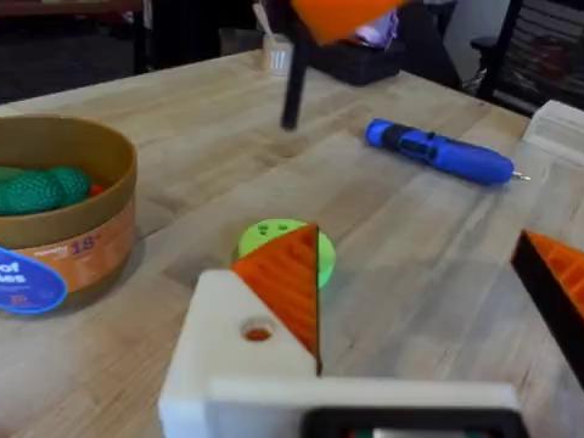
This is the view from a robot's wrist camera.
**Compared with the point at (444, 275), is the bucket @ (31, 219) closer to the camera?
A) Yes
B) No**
A

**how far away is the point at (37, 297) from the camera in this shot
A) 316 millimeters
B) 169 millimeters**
A

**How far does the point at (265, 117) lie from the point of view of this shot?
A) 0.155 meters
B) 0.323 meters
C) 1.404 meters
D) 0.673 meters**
D

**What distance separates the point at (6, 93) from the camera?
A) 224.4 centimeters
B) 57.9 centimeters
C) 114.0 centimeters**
A

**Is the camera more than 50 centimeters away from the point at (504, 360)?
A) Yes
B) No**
B

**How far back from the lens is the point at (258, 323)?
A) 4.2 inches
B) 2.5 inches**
A

